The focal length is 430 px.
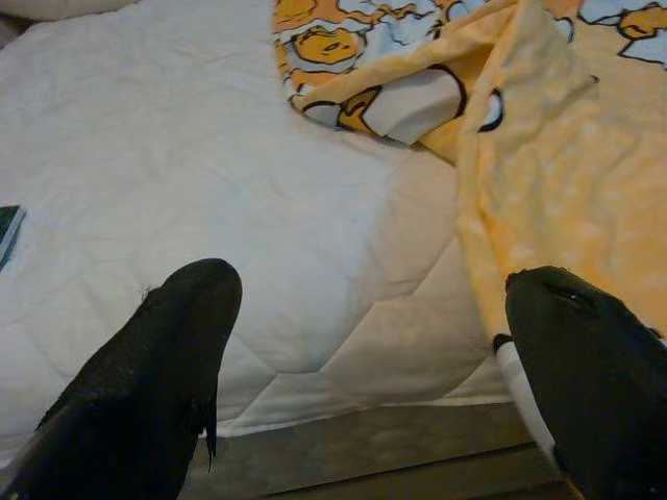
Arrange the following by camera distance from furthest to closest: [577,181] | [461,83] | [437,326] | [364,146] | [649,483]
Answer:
1. [364,146]
2. [461,83]
3. [437,326]
4. [577,181]
5. [649,483]

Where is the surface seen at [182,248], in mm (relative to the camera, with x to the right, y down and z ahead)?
(-157, -5, 432)

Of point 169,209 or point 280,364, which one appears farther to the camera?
point 169,209

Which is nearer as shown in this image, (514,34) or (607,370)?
(607,370)

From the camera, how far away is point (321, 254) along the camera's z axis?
1.306 feet

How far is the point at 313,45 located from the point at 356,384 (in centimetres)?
53.9

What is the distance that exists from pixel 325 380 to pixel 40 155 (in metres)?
0.548

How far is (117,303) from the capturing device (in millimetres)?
405

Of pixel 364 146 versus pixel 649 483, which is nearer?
pixel 649 483

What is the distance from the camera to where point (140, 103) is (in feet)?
2.225

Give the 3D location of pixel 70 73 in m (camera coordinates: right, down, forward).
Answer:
(-0.520, -0.351, 0.825)

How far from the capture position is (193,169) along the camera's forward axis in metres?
0.523

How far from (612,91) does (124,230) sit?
545 millimetres

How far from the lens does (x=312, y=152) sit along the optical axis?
0.497 m

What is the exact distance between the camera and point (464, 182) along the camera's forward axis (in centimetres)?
29.3

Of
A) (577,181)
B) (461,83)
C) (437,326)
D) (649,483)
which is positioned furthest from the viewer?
(461,83)

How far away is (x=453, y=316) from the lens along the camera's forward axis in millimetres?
361

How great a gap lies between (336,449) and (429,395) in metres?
0.133

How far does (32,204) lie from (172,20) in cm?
60.3

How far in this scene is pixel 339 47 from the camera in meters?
0.653

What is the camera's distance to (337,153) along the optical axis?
48.6 cm

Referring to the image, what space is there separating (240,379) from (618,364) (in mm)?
347

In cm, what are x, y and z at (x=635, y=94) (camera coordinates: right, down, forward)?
(30.9, -16.6, 44.0)
